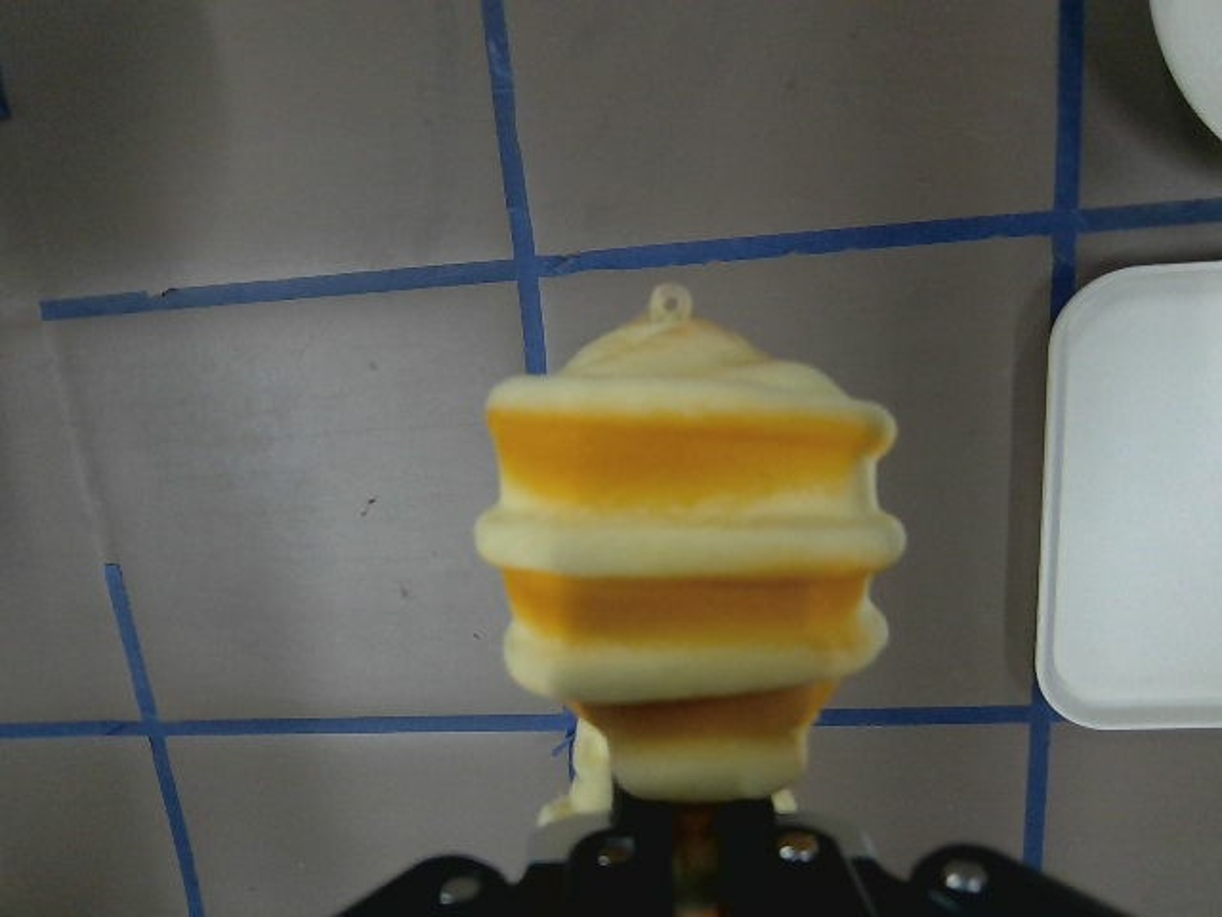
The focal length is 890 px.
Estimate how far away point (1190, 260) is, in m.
0.382
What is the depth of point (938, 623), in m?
0.440
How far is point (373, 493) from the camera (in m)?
0.454
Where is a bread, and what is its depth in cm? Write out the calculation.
Pixel: (682, 591)
Opposite edges: (494, 444), (866, 665)
Size in pixels = sqrt((866 - 494)^2 + (665 - 444)^2) = 433 px
True size ≈ 6.2 cm
Distance from the camera = focal length * true size / size in pixels = 890 * 6.2 / 433 = 12.7 cm
